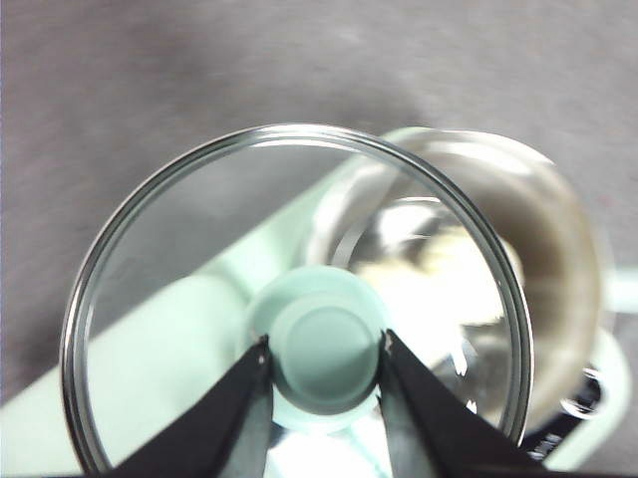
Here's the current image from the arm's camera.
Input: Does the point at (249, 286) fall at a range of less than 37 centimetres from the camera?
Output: yes
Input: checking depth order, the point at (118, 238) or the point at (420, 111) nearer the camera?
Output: the point at (118, 238)
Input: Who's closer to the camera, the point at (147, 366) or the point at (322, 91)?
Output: the point at (147, 366)
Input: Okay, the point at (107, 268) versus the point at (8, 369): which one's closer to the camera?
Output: the point at (107, 268)
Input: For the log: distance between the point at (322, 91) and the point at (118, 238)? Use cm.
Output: about 26.7 centimetres
